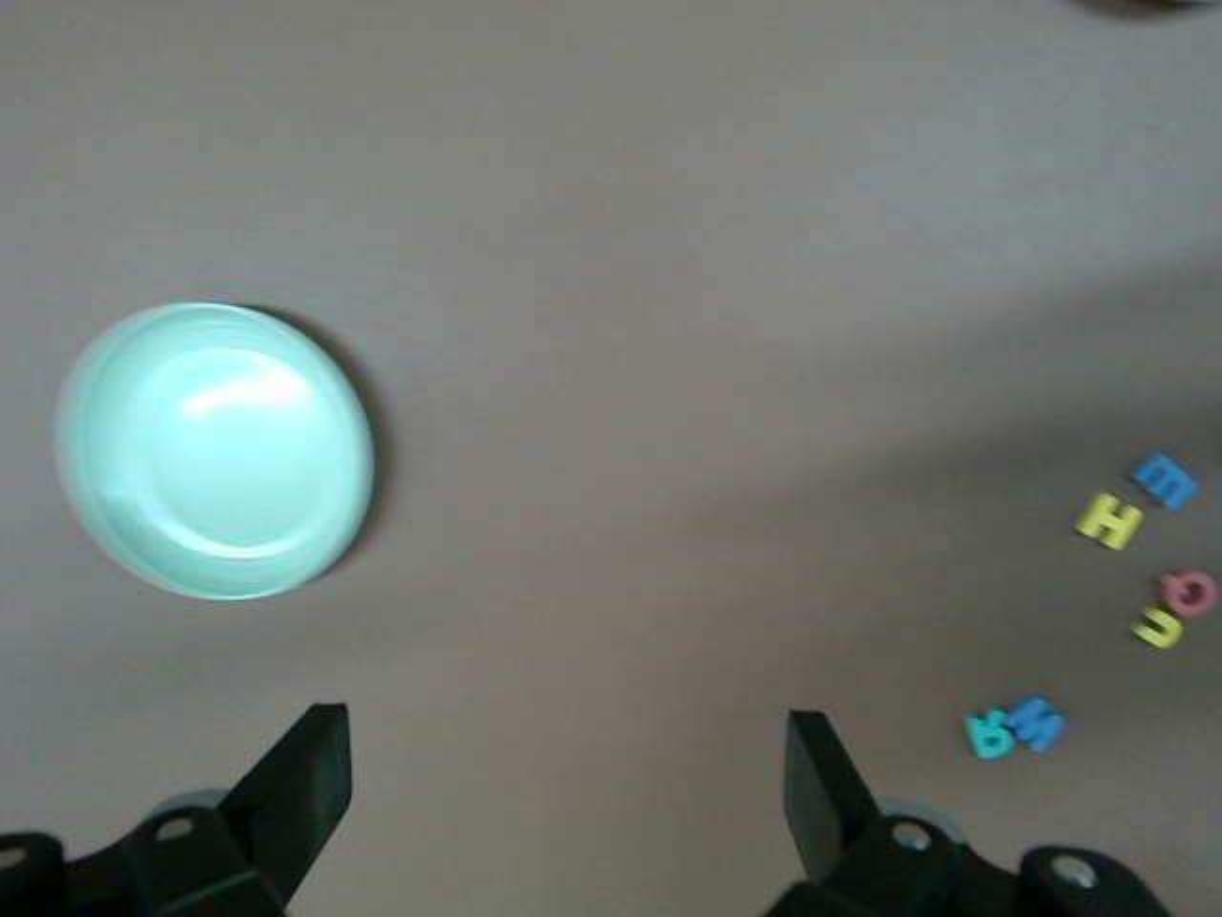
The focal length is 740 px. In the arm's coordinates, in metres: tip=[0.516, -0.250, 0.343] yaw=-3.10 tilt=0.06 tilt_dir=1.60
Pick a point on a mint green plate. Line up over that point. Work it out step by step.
Mint green plate: at (214, 449)
Going straight down, the gripper lands at: (602, 482)
Error right in the image ≈ -0.266 m
Error up in the image ≈ 0.028 m
Image right, in the arm's axes = (cos(yaw), sin(yaw)) = (cos(-3.10), sin(-3.10)) = (-0.999, -0.042)
Image up, in the arm's axes = (-sin(yaw), cos(yaw)) = (0.042, -0.999)
Move = error right × image right + error up × image up = -0.266 × (-0.999, -0.042) + 0.028 × (0.042, -0.999) = (0.267, -0.017) m
New position = tip + move = (0.516, -0.250) + (0.267, -0.017) = (0.783, -0.267) m
Length of the move = √(0.267² + (-0.017)²) = 0.268 m
Lined up already (within 0.02 m)? 0.268 ≥ 0.02, so no
